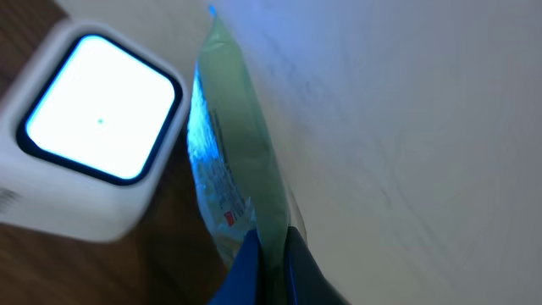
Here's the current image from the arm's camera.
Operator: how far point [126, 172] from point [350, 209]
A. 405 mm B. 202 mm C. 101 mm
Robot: B
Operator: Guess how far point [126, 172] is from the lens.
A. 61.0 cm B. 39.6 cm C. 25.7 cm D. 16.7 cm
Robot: D
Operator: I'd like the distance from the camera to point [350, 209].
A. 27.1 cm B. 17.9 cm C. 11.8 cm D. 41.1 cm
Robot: A
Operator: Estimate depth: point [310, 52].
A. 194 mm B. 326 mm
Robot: A
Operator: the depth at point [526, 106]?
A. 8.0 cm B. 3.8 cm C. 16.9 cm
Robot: C
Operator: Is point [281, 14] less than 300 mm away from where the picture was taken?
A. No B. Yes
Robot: B
